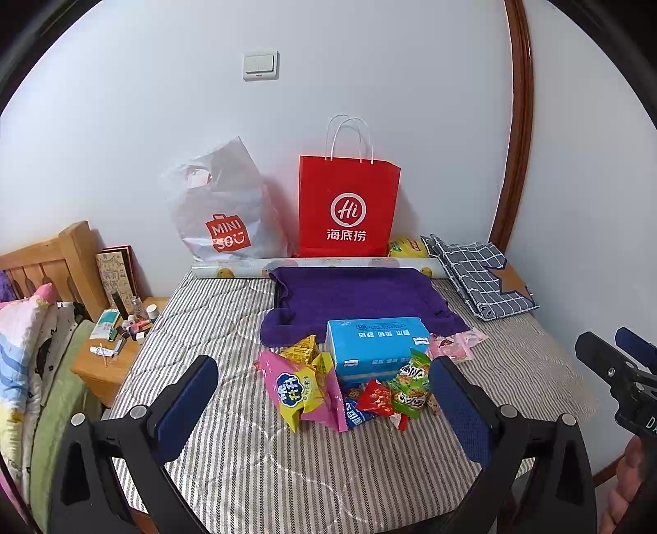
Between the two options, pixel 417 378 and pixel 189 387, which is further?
pixel 417 378

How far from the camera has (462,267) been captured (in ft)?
1.856

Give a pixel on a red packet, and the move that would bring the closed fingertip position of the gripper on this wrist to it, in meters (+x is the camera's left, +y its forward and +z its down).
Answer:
(376, 398), offset (-0.066, 0.161, 0.108)

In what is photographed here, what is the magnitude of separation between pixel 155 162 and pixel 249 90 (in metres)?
0.328

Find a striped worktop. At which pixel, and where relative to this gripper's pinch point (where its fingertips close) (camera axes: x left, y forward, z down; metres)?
(230, 459), offset (0.109, 0.098, 0.169)

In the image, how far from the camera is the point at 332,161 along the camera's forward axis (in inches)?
20.15

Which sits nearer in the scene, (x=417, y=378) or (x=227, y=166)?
(x=417, y=378)

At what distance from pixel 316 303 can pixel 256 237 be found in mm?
205

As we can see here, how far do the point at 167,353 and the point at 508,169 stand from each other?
3.445 ft

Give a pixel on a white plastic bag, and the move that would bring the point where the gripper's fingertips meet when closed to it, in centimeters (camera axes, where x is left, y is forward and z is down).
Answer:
(223, 214), offset (21.8, 37.5, -18.9)

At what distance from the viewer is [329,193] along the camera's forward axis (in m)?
0.553

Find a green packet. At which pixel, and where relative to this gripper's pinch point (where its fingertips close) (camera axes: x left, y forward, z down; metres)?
(410, 382), offset (-0.103, 0.140, 0.080)

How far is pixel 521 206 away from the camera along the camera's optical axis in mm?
624

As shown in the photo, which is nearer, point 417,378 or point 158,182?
point 417,378

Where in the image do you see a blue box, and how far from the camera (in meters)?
(376, 343), 0.336 meters

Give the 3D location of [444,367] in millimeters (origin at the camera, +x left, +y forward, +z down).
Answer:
(-50, 93, 34)

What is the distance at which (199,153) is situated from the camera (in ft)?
1.795

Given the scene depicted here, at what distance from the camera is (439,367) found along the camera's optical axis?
0.096 m

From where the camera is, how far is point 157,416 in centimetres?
5.9

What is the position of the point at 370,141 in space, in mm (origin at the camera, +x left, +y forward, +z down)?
(-122, 581, -380)

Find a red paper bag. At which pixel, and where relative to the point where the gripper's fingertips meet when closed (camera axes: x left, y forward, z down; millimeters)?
[348,207], offset (-57, 443, -217)

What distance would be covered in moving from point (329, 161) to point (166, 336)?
0.488 metres

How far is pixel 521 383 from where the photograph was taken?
12.70 inches
